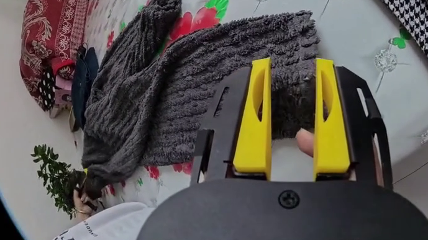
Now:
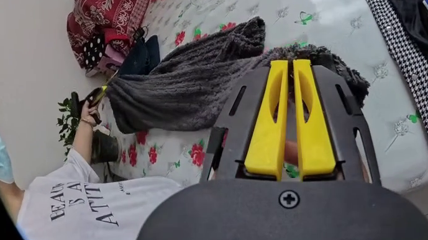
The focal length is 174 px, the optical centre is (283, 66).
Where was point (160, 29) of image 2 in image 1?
[96, 39]
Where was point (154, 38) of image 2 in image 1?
[91, 50]
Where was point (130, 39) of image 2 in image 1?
[75, 61]
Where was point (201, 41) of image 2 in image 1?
[124, 32]
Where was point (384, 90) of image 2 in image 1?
[344, 13]
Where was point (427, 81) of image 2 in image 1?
out of view
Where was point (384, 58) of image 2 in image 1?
out of view
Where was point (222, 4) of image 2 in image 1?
out of view
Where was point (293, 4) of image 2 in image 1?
out of view
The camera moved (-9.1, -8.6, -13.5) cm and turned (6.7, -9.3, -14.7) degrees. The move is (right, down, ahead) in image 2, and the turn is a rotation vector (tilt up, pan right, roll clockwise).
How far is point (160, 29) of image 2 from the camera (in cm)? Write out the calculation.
In image 1: (96, 39)
Lens distortion: too large to triangulate
Estimated depth ≈ 98.7 cm
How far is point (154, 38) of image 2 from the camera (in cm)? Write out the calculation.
In image 1: (91, 50)
Lens distortion: too large to triangulate
Estimated depth ≈ 92.2 cm
